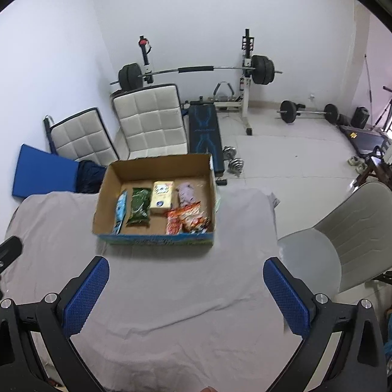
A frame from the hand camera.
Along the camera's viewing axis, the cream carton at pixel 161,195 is 21.4 in out.
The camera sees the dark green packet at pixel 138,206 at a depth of 21.0 in.
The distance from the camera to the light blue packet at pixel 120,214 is 21.0 in.
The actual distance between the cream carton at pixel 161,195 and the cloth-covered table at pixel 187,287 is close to 10.7 in.
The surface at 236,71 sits 64.6 in from the camera.
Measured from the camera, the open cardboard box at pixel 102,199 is 19.7 in away.
